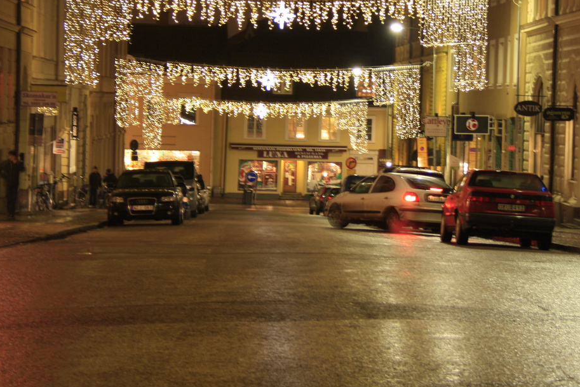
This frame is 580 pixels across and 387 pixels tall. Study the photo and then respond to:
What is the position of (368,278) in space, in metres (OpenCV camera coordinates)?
(1.04, 1.13, 14.45)

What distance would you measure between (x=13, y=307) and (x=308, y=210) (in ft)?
151

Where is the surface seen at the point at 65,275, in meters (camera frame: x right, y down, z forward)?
(-2.98, 1.08, 14.59)

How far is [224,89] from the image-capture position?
7771 cm

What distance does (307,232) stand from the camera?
82.8 ft

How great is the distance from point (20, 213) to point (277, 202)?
142 feet

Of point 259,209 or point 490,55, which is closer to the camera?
point 490,55

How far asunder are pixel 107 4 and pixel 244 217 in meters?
9.85

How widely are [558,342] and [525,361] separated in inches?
40.0

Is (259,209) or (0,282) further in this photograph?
(259,209)

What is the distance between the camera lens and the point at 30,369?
27.7 ft

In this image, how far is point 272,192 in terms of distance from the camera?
78.5 metres

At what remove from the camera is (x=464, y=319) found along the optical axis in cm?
1098

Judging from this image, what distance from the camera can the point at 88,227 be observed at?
2694 centimetres

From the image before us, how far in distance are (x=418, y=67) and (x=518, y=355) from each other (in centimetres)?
4600

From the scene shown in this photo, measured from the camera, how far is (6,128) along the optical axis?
33590 millimetres

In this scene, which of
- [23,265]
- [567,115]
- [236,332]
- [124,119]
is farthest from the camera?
[124,119]

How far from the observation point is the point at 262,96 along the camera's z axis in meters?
78.7

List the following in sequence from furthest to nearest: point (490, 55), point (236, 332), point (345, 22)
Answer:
point (345, 22) > point (490, 55) > point (236, 332)

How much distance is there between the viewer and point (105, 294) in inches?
498

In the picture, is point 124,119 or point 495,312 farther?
point 124,119

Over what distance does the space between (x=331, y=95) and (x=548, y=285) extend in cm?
6499

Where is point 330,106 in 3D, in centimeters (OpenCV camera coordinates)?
(281, -602, 7451)
